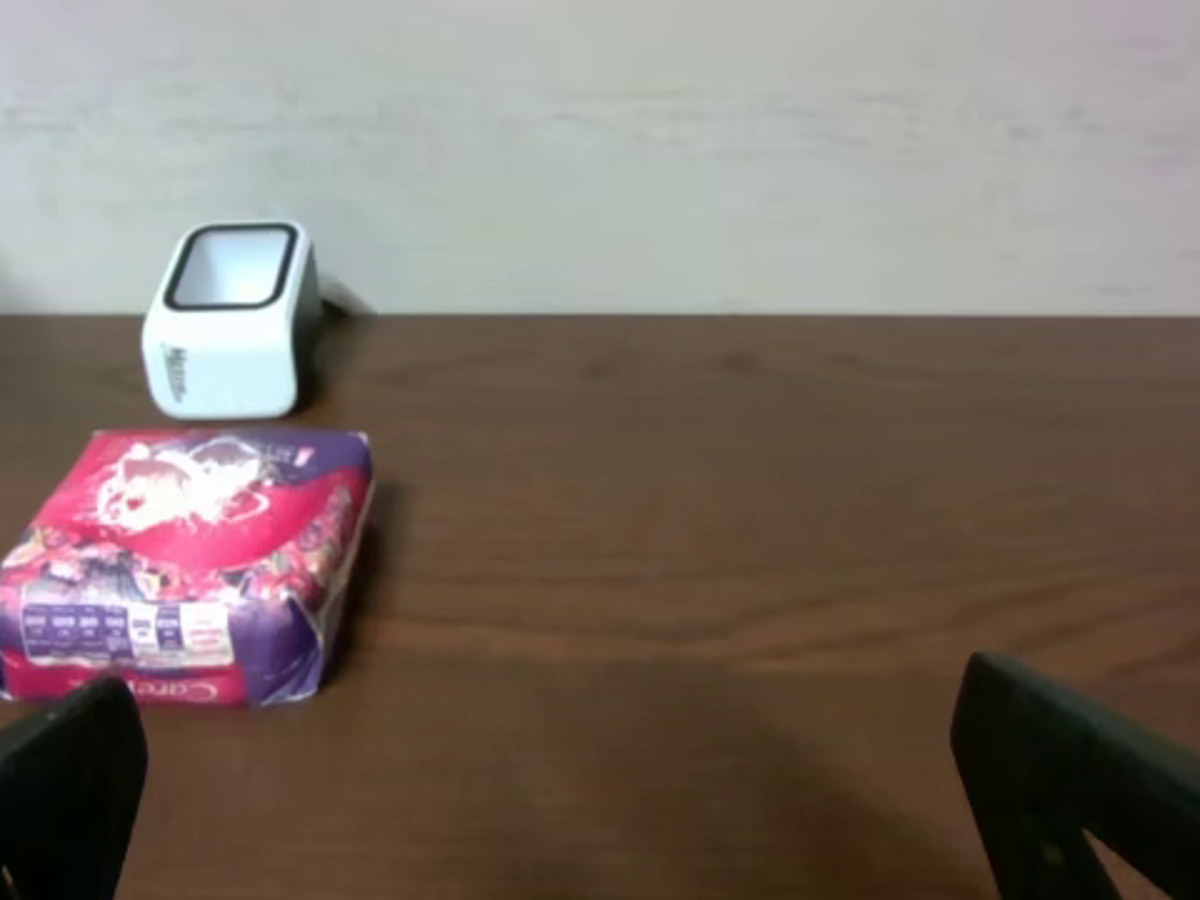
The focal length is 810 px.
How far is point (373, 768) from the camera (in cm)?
27.7
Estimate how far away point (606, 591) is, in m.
0.35
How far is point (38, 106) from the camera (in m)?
0.55
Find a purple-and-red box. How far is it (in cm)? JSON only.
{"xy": [168, 583], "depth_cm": 28.1}
